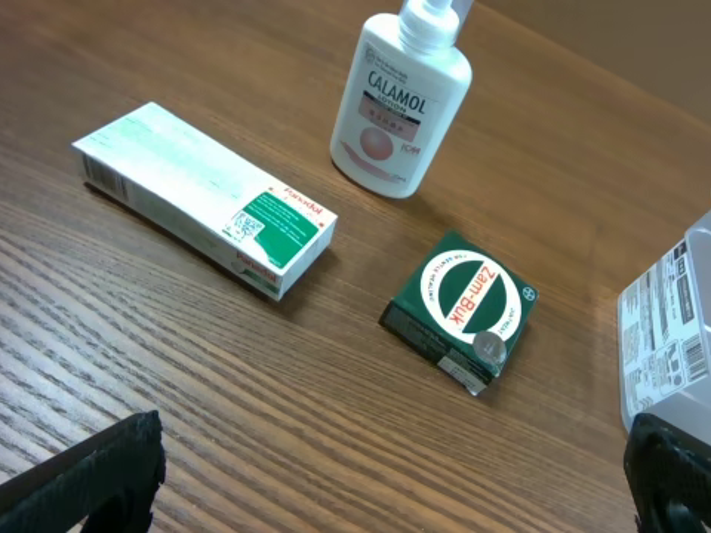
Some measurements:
**Question:** For the Calamol bottle, the stationary target, which direction must the white-and-green carton near (205, 200) be moved horizontally in the image?
**Answer:** Right

**Question:** Is the Euclidean distance from the gripper fingertips to the Zam-Buk box near (462, 310) at most 0.09 m?
**Answer:** No

**Question:** Picture-wise, is the Calamol bottle up or down from the white-and-green carton near (205, 200)?
**Answer:** Up

**Question:** Is 0.2 m of forward travel enough to carry the fingertips beyond the point where they line up with the white-and-green carton near (205, 200)?
**Answer:** Yes

